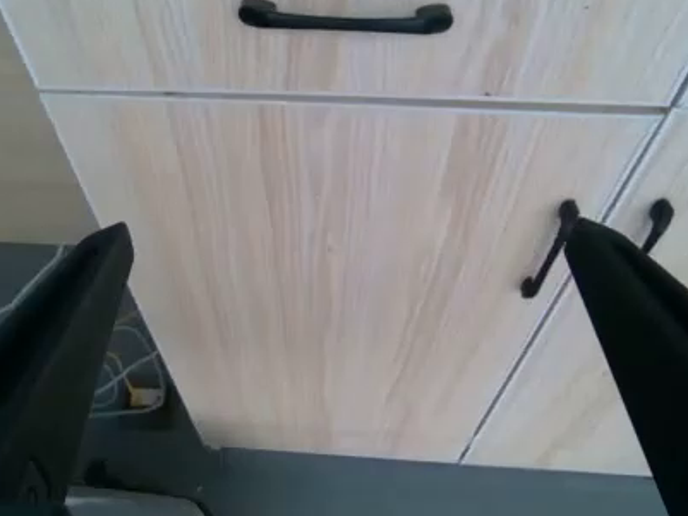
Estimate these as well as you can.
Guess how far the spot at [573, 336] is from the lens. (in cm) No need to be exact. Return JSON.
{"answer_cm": 74}
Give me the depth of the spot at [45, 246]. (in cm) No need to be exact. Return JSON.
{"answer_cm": 128}
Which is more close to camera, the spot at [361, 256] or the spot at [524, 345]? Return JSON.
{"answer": "spot at [361, 256]"}
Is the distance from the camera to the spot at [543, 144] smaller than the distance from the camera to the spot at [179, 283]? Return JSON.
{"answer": true}
